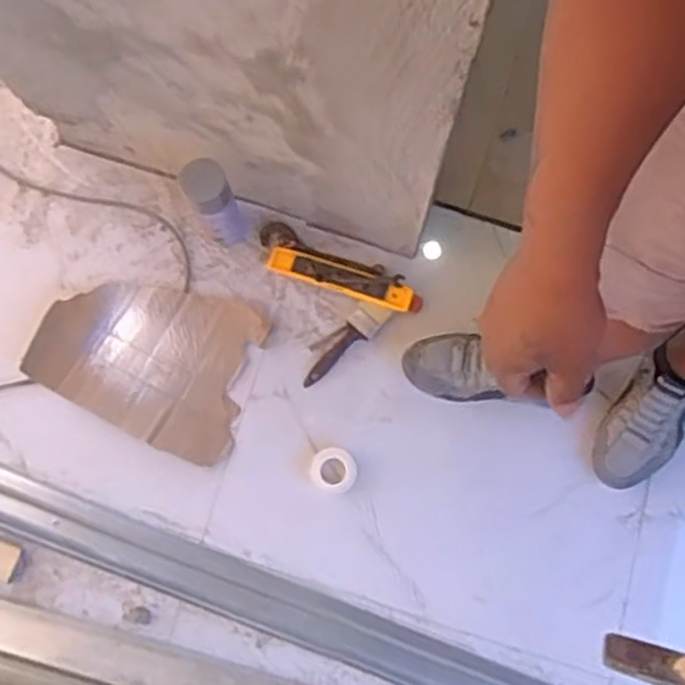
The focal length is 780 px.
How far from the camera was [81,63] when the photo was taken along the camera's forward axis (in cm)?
92.0

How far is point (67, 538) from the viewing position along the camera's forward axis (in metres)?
1.139

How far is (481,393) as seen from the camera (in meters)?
1.114

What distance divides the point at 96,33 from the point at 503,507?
83.3 centimetres

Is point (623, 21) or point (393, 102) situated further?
point (393, 102)

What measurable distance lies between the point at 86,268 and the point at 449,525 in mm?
676

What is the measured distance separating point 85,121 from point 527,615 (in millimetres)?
949

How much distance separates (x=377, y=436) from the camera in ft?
3.811

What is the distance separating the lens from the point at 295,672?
43.28 inches

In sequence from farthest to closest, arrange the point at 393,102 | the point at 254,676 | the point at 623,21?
1. the point at 254,676
2. the point at 393,102
3. the point at 623,21

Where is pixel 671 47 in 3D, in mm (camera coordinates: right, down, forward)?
(169, -152, 389)

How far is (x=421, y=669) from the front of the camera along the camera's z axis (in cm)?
110.3

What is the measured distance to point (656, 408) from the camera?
1090 mm

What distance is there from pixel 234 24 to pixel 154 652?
82.9cm

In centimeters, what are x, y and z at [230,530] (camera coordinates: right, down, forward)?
(-16.0, 26.5, 113.6)

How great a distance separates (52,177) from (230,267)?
32.8 cm

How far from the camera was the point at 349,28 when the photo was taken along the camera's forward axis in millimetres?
665

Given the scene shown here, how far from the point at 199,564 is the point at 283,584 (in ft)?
0.399

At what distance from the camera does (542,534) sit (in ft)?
3.752

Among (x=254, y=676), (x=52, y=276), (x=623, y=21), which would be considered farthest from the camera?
(x=52, y=276)

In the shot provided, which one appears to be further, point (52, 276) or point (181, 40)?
point (52, 276)

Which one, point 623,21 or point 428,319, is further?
point 428,319

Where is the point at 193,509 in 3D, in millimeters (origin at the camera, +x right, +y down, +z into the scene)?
(-214, 235, 1138)
